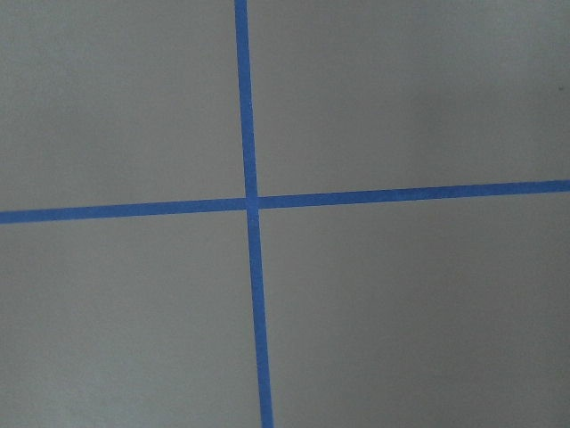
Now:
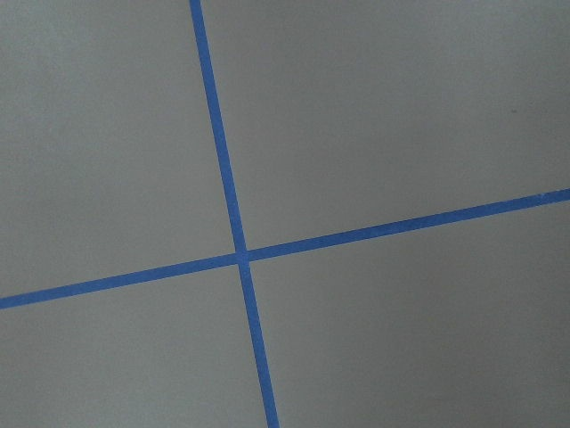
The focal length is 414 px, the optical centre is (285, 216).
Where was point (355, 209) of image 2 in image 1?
[380, 167]
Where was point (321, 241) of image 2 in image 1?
[338, 197]
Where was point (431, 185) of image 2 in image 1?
[465, 153]
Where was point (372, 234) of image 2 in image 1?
[394, 196]
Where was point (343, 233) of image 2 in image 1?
[363, 191]
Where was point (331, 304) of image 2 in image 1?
[340, 265]
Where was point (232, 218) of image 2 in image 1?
[246, 160]
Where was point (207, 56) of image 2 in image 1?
out of view
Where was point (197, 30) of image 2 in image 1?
out of view
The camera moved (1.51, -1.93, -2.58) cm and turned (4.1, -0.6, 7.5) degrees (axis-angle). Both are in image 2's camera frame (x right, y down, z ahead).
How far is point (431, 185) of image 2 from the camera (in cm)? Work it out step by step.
Same point in image 1: (465, 153)
Lens distortion: small
Without the rotation = (465, 153) rotated by (-4.1, 0.6, -7.5) degrees = (460, 160)
Shift in x = 460 − 431 = 29 px
Pixels from centre = 460 − 285 = 175 px
Depth = (focal length × move right − pixels from centre × move ahead) ÷ shift = (414 × 1.51 − 175 × (-2.58)) ÷ 29 = (625.14 − (-451.5)) ÷ 29 = 1076.64 ÷ 29 = 37.1 cm
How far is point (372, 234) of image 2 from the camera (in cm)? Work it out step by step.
Same point in image 1: (394, 196)
Lens distortion: small
Without the rotation = (394, 196) rotated by (-4.1, 0.6, -7.5) degrees = (397, 211)
Shift in x = 397 − 372 = 25 px
Pixels from centre = 397 − 285 = 112 px
Depth = (focal length × move right − pixels from centre × move ahead) ÷ shift = (414 × 1.51 − 112 × (-2.58)) ÷ 25 = (625.14 − (-288.96)) ÷ 25 = 914.1 ÷ 25 = 36.6 cm
